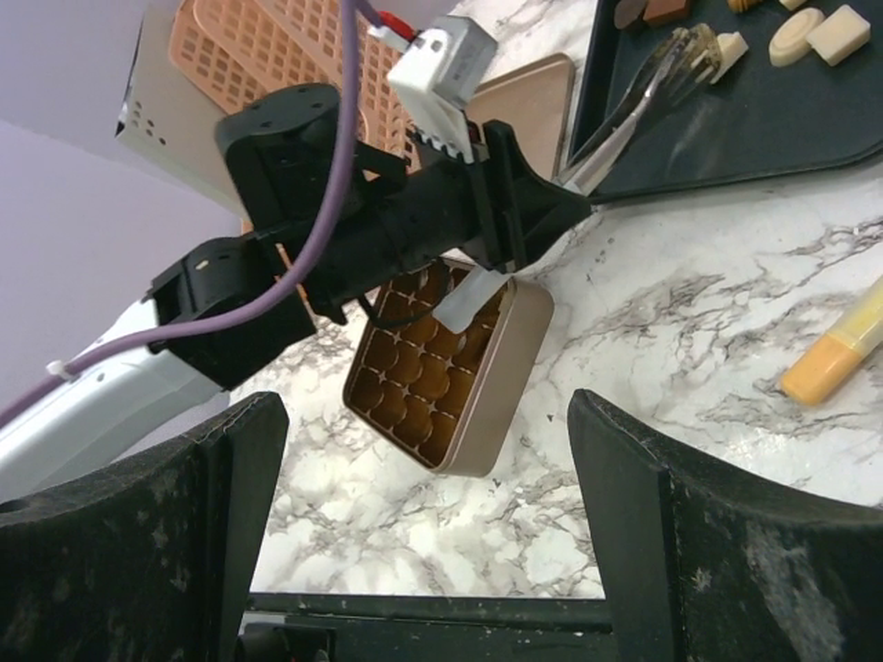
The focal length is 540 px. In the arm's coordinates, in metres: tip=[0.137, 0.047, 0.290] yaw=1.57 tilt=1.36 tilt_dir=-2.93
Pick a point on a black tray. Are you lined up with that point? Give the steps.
Black tray: pixel (807, 116)
Spot straight below the gripper: (764, 485)
Offset right in the image ≈ 0.083 m
Offset up in the image ≈ 0.235 m
Image right, in the arm's axes = (cos(yaw), sin(yaw)) = (cos(1.57), sin(1.57)) = (0.001, 1.000)
Image up, in the arm's axes = (-sin(yaw), cos(yaw)) = (-1.000, 0.001)
Move = offset right × image right + offset up × image up = 0.083 × (0.001, 1.000) + 0.235 × (-1.000, 0.001) = (-0.235, 0.083) m
New position = tip + move = (0.137, 0.047) + (-0.235, 0.083) = (-0.098, 0.130) m
Length of the move = √((-0.235)² + 0.083²) = 0.249 m
Lined up (within 0.02 m)? 0.249 ≥ 0.02, so no
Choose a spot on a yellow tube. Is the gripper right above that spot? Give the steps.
Yellow tube: pixel (832, 359)
Spot straight below the gripper: (764, 485)
Offset right in the image ≈ 0.056 m
Offset up in the image ≈ 0.063 m
Image right, in the arm's axes = (cos(yaw), sin(yaw)) = (cos(1.57), sin(1.57)) = (0.001, 1.000)
Image up, in the arm's axes = (-sin(yaw), cos(yaw)) = (-1.000, 0.001)
Move = offset right × image right + offset up × image up = 0.056 × (0.001, 1.000) + 0.063 × (-1.000, 0.001) = (-0.063, 0.056) m
New position = tip + move = (0.137, 0.047) + (-0.063, 0.056) = (0.074, 0.103) m
Length of the move = √((-0.063)² + 0.056²) = 0.084 m
Lined up (within 0.02 m)? 0.084 ≥ 0.02, so no
